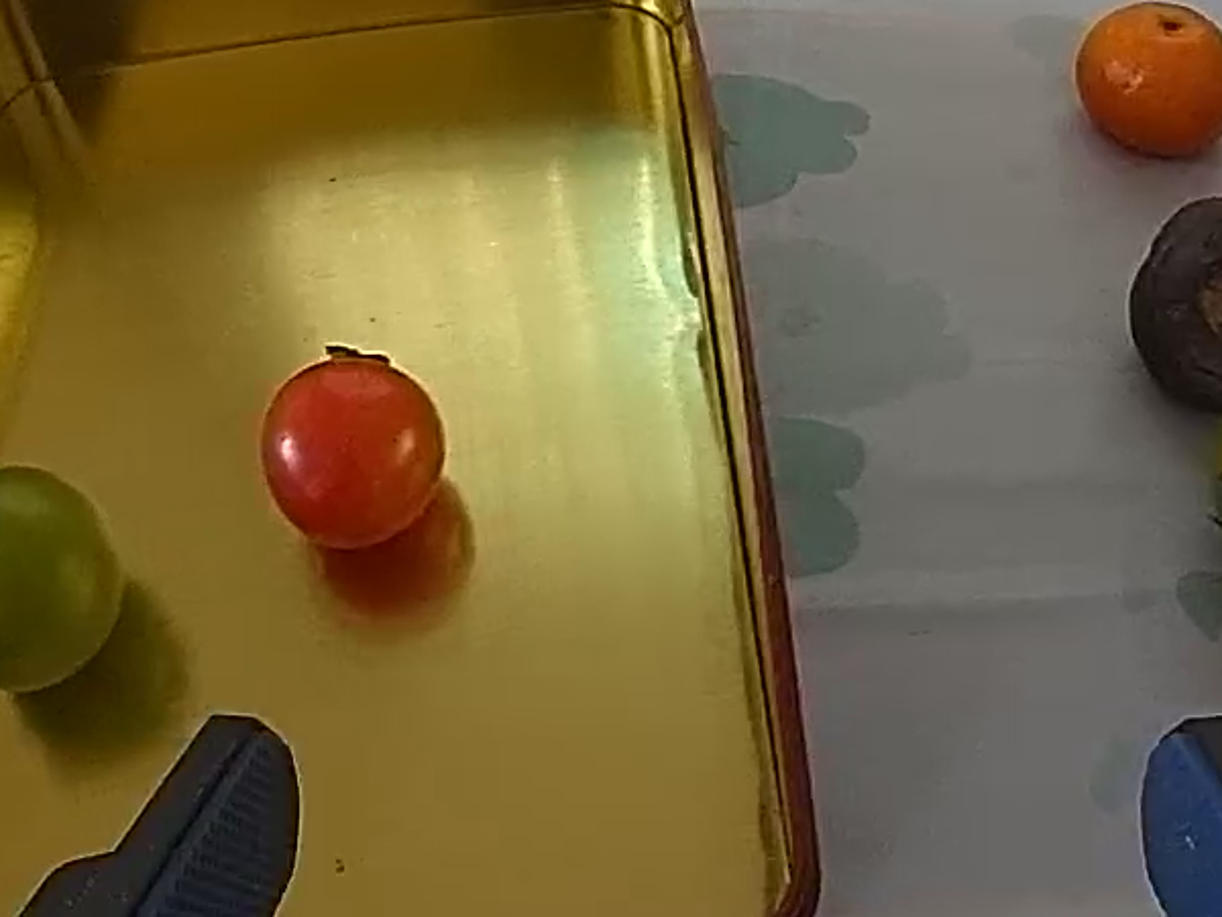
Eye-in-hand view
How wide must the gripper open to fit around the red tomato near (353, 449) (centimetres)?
3.1cm
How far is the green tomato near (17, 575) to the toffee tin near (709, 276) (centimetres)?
11.9cm
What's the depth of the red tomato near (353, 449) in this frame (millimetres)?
194mm
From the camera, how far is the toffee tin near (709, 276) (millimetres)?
191mm
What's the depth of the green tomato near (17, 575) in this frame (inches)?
6.8in
